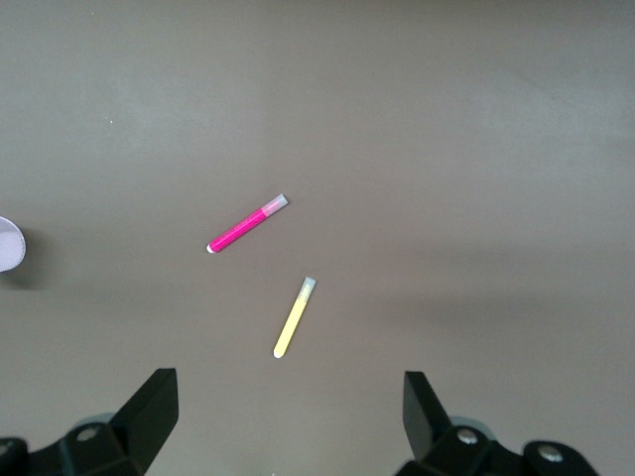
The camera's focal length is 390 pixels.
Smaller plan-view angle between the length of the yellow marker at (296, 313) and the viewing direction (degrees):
20°
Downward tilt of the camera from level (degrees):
79°
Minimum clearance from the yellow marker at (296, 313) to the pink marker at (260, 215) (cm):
10.4 centimeters
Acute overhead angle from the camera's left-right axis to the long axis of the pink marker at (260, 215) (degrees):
34°
